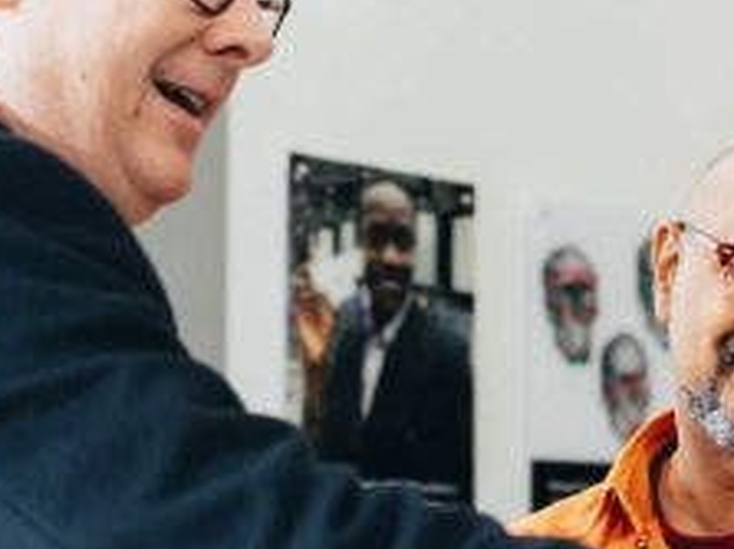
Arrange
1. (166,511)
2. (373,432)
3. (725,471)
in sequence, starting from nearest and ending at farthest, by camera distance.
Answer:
(166,511)
(725,471)
(373,432)

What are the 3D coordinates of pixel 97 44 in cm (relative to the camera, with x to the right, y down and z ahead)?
(-15, -13, 156)

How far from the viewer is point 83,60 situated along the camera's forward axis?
156 centimetres

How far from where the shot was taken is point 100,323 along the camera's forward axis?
49.0 inches

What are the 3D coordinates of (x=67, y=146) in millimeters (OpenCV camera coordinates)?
(-165, -71, 1563)

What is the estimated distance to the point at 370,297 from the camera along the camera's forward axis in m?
4.53

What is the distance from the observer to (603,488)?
2869 mm

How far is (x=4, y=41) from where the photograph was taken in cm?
158

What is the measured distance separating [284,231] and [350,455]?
370 millimetres

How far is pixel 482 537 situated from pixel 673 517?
65.3 inches

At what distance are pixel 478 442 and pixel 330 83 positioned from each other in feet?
2.13

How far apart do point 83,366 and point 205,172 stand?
123 inches

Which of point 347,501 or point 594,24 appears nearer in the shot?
point 347,501

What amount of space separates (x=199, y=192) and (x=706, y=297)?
1.64m

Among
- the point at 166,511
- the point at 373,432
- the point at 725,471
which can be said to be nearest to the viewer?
the point at 166,511

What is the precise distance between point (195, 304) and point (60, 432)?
10.1 ft

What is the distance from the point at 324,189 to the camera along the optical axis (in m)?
4.49

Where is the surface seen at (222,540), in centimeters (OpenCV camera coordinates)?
(-6, 11, 118)

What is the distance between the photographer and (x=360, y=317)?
14.8ft

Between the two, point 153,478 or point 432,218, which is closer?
point 153,478

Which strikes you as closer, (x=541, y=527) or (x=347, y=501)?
(x=347, y=501)

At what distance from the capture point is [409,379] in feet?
15.0

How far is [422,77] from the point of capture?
15.4ft
